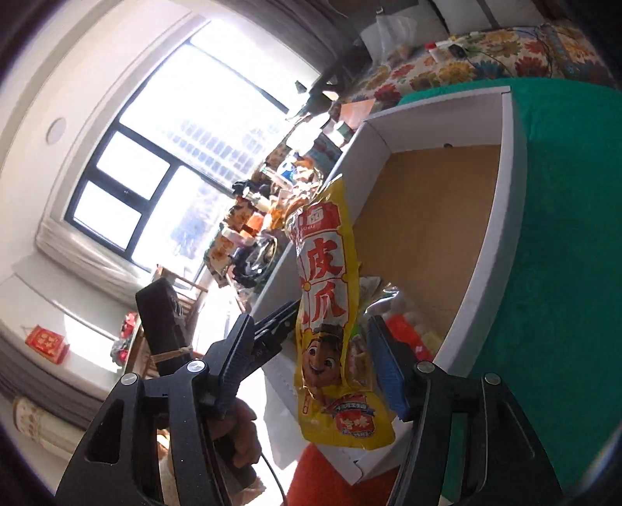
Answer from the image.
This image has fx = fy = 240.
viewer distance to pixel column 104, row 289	208 cm
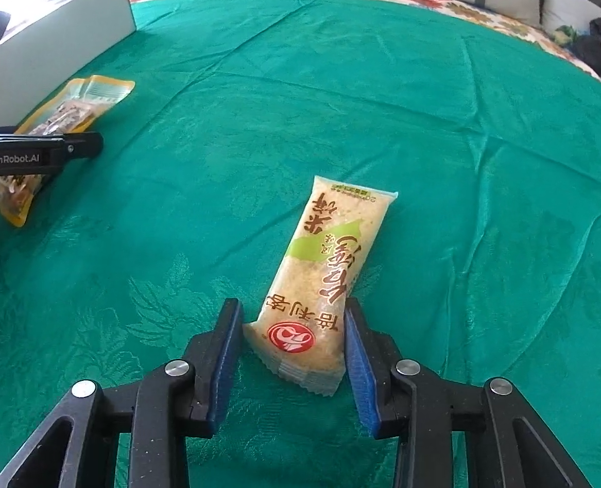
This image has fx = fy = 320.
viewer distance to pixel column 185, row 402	7 cm
